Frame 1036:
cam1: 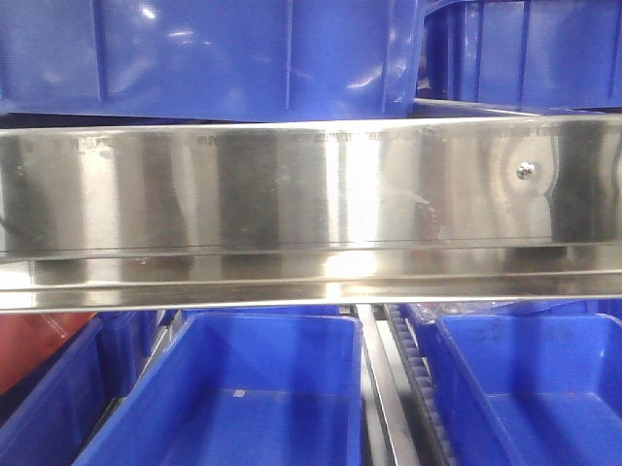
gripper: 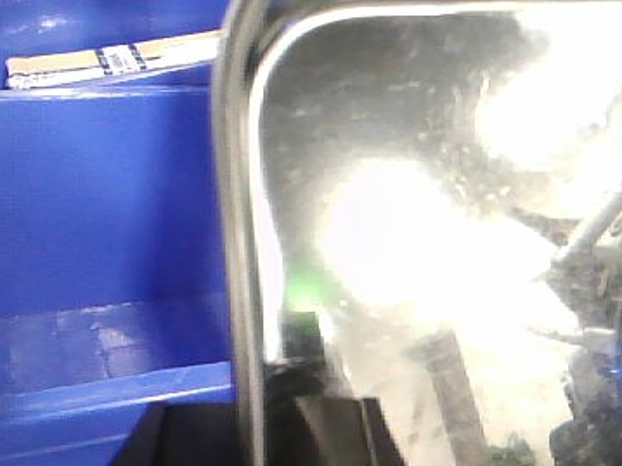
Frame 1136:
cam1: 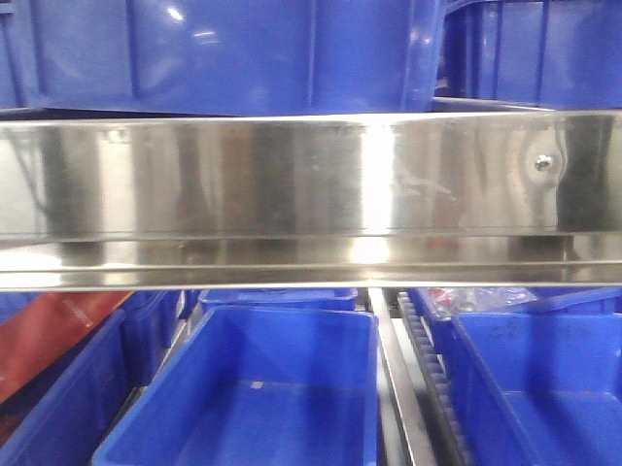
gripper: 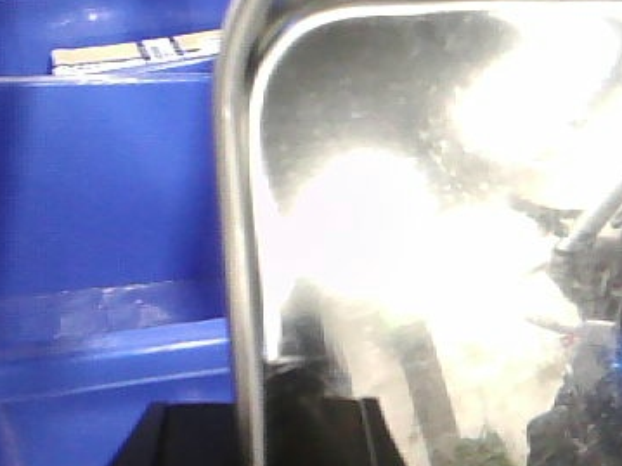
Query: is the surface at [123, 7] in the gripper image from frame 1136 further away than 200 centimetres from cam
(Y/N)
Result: N
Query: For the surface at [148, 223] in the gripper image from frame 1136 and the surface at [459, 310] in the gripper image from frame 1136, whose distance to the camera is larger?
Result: the surface at [148, 223] in the gripper image from frame 1136
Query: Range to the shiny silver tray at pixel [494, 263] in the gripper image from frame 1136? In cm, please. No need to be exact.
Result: Close to 17 centimetres.
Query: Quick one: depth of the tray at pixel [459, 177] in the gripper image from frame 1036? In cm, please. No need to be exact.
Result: Looks like 16 centimetres.
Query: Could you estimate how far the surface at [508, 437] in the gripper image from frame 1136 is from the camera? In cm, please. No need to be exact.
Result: Around 18 centimetres.
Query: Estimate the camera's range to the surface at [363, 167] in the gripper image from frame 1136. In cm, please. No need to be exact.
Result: That's 16 centimetres.
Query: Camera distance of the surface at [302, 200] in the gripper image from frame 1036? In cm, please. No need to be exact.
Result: It's 15 centimetres away.
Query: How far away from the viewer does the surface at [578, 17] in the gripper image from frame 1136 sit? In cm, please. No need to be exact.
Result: It's about 17 centimetres away.
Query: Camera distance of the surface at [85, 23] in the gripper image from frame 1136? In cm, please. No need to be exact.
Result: 87 centimetres, roughly.
